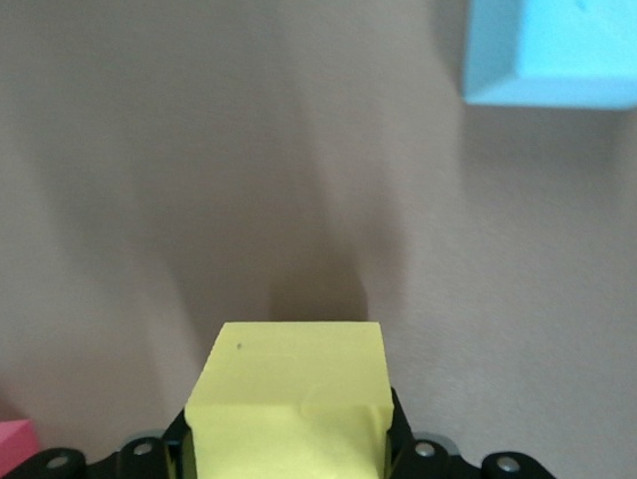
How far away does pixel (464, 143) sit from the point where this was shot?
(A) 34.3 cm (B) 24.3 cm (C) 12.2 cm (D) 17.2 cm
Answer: D
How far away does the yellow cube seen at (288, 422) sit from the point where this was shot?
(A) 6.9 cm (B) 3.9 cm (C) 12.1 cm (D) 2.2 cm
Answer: C
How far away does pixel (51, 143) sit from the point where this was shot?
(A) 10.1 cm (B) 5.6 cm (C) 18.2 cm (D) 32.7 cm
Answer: C
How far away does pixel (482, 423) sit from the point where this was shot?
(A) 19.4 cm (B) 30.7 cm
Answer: A
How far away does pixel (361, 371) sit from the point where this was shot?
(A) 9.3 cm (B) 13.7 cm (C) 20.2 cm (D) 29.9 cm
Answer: B
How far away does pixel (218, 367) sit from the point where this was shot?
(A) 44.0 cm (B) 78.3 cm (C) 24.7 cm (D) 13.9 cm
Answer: D
